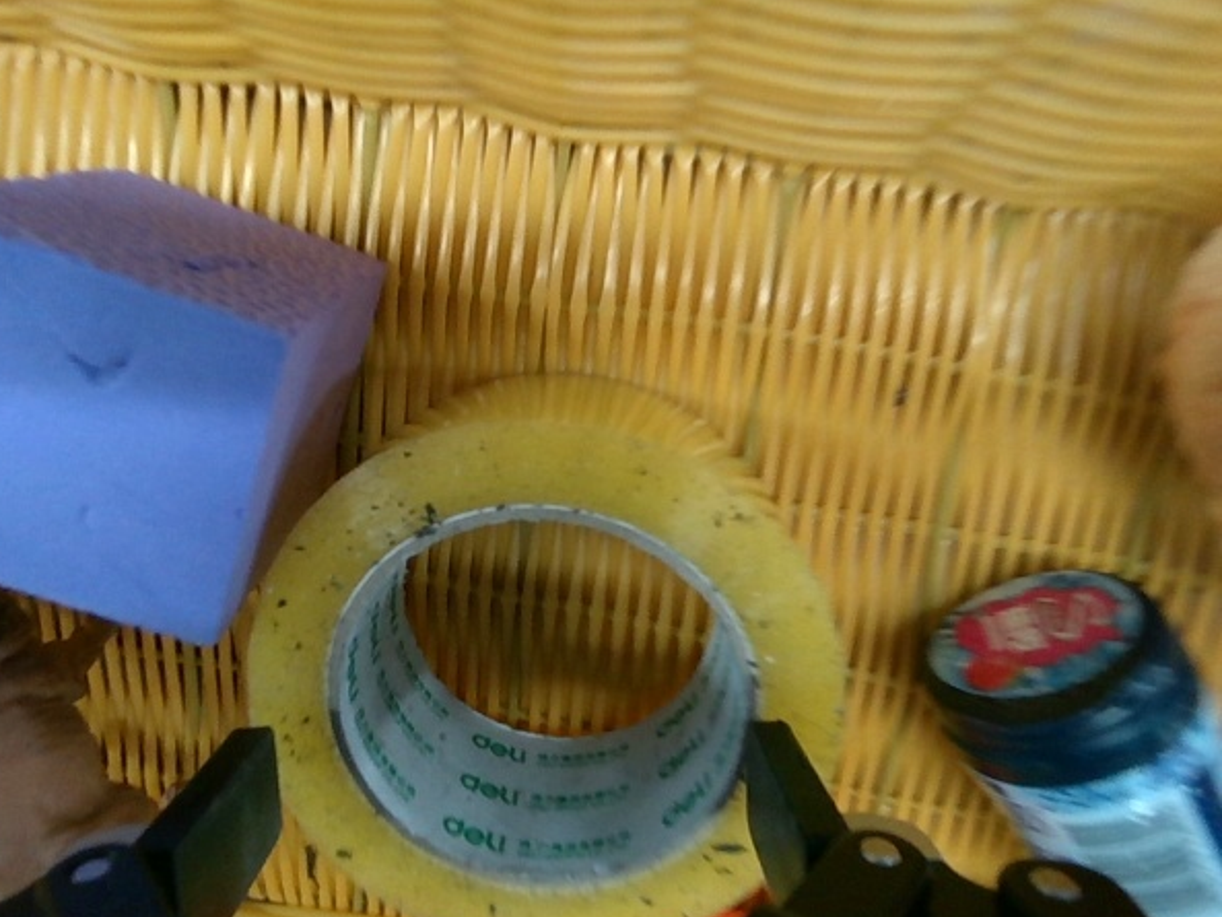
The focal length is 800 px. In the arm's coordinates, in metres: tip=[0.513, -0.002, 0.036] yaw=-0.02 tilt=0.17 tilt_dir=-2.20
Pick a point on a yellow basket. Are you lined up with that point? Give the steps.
Yellow basket: pixel (872, 205)
Going straight down, the gripper lands at: (534, 659)
Gap right in the image ≈ 0.071 m
Gap up in the image ≈ 0.104 m
Image right, in the arm's axes = (cos(yaw), sin(yaw)) = (cos(-0.02), sin(-0.02)) = (1.000, -0.020)
Image up, in the arm's axes = (-sin(yaw), cos(yaw)) = (0.020, 1.000)
Move = gap right × image right + gap up × image up = 0.071 × (1.000, -0.020) + 0.104 × (0.020, 1.000) = (0.073, 0.103) m
New position = tip + move = (0.513, -0.002) + (0.073, 0.103) = (0.586, 0.101) m
Distance to move = √(0.073² + 0.103²) = 0.126 m
Lined up (within 0.02 m)? 0.126 ≥ 0.02, so no
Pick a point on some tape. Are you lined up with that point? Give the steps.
Tape: pixel (491, 829)
Going straight down, the gripper lands at: (534, 659)
Gap right in the image ≈ -0.005 m
Gap up in the image ≈ -0.025 m
Image right, in the arm's axes = (cos(yaw), sin(yaw)) = (cos(-0.02), sin(-0.02)) = (1.000, -0.020)
Image up, in the arm's axes = (-sin(yaw), cos(yaw)) = (0.020, 1.000)
Move = gap right × image right + gap up × image up = -0.005 × (1.000, -0.020) + (-0.025) × (0.020, 1.000) = (-0.005, -0.025) m
New position = tip + move = (0.513, -0.002) + (-0.005, -0.025) = (0.508, -0.027) m
Distance to move = √((-0.005)² + (-0.025)²) = 0.025 m
Lined up (within 0.02 m)? 0.025 ≥ 0.02, so no
